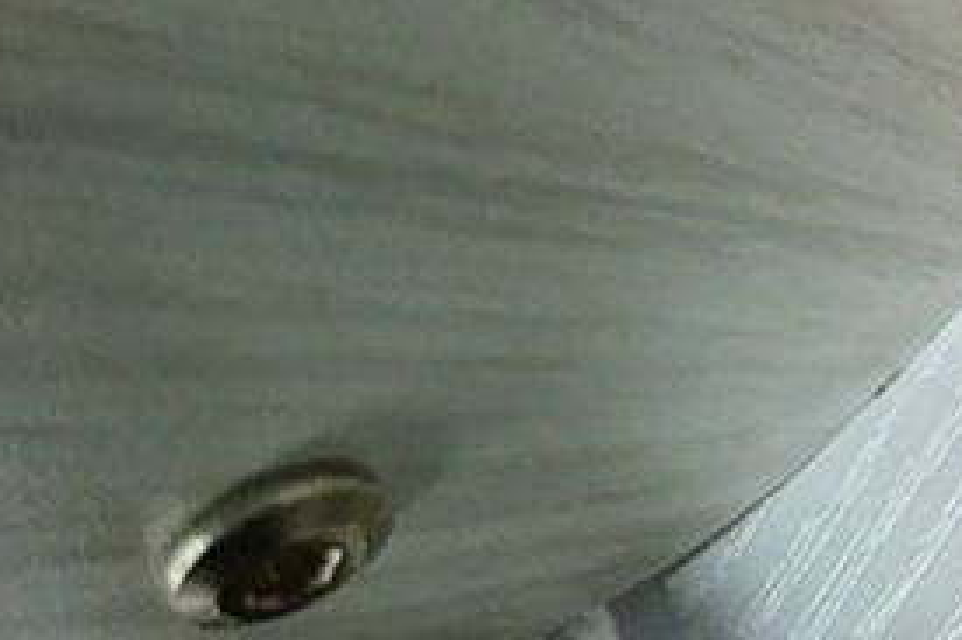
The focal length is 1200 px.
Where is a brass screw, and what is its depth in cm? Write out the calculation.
Position in the image: (267, 540)
Edges: (165, 599), (387, 488)
Apparent span = √((387 - 165)² + (599 - 488)²) = 248 px
Actual span ≈ 1.2 cm
Depth = focal length · actual span / apparent span = 1200 · 1.2 / 248 = 5.8 cm
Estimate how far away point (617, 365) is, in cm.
6.3
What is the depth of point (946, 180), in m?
0.07
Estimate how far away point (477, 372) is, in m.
0.06
